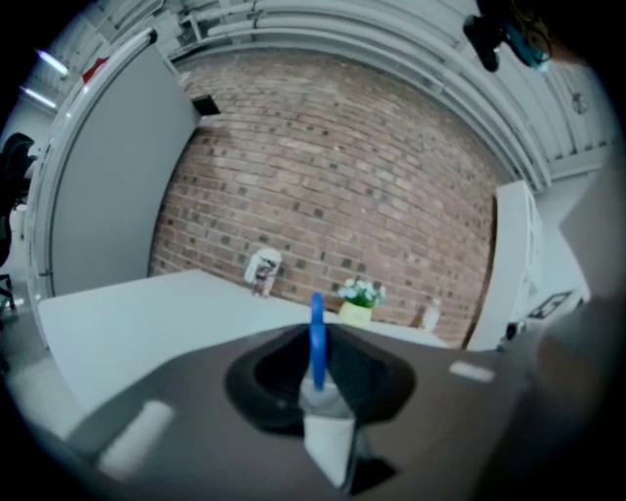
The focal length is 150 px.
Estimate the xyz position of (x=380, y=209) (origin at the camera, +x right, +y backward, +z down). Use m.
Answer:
(0.307, -0.639, -0.191)

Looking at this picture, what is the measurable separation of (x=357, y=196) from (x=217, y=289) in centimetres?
69.1

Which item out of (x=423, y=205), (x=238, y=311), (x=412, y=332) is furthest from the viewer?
(x=423, y=205)

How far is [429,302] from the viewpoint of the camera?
0.671 m

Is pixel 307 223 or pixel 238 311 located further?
pixel 307 223

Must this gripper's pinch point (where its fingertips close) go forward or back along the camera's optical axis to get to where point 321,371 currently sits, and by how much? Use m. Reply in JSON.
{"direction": "back", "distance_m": 0.026}

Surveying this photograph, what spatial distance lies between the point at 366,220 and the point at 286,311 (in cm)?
50.6

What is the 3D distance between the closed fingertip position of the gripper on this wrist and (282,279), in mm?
530

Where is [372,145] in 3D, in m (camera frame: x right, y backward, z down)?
(0.298, -0.632, -0.541)

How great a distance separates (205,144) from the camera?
0.575 m

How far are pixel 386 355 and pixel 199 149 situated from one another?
101.2cm

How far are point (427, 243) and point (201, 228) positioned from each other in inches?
44.41

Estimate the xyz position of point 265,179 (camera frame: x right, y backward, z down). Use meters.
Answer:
(-0.215, -0.603, -0.318)

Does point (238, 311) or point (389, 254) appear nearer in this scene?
point (238, 311)

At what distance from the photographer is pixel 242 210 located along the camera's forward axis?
599 mm

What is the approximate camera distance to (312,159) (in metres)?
0.614

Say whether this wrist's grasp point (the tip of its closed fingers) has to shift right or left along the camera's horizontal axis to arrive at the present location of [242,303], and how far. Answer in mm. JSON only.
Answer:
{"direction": "left", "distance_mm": 247}

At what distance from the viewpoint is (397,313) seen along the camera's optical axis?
25.86 inches

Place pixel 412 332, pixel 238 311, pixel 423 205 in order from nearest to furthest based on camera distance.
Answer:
pixel 238 311 < pixel 412 332 < pixel 423 205

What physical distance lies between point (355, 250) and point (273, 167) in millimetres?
526

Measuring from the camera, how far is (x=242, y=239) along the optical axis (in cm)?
60.1

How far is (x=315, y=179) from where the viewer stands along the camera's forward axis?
617 millimetres

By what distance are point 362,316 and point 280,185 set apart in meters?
0.640

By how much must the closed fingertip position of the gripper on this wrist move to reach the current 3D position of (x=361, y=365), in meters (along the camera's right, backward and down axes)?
(0.015, 0.052, 0.001)

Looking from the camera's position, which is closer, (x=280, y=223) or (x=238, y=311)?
(x=238, y=311)

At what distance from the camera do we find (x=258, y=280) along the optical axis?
0.512 metres

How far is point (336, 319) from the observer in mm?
544
